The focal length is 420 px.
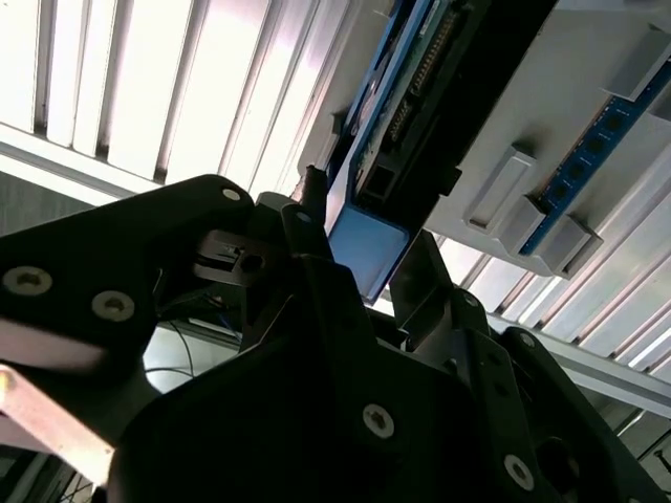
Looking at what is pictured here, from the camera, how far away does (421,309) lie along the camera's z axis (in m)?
0.126

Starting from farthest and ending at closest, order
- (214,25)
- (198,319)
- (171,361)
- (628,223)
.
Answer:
(171,361) → (198,319) → (628,223) → (214,25)

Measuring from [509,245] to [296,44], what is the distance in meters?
0.184

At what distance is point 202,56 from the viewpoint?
0.795ft

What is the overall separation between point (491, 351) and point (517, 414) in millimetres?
18

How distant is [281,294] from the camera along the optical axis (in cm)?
9.9

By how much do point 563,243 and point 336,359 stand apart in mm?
259

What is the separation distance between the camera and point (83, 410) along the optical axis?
60mm

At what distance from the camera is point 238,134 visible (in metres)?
0.267

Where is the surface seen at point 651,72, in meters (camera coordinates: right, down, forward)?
(0.166, -0.093, 0.216)

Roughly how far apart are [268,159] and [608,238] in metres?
0.248

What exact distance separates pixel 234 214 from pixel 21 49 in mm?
238

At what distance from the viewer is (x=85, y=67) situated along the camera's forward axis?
0.247 metres

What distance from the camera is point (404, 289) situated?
0.456ft

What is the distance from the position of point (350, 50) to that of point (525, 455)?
0.729 ft

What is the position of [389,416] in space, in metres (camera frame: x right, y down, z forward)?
(0.009, 0.026, 0.065)

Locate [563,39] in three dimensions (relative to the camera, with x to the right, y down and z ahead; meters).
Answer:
(0.126, -0.116, 0.226)

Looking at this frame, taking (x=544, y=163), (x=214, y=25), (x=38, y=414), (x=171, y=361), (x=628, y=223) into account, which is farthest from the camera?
(x=171, y=361)

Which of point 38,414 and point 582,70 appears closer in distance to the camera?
point 38,414

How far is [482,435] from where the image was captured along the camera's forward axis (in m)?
0.070

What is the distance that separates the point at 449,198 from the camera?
0.902 feet

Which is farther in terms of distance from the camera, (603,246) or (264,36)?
(603,246)

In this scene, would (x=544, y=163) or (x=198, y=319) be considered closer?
(x=544, y=163)
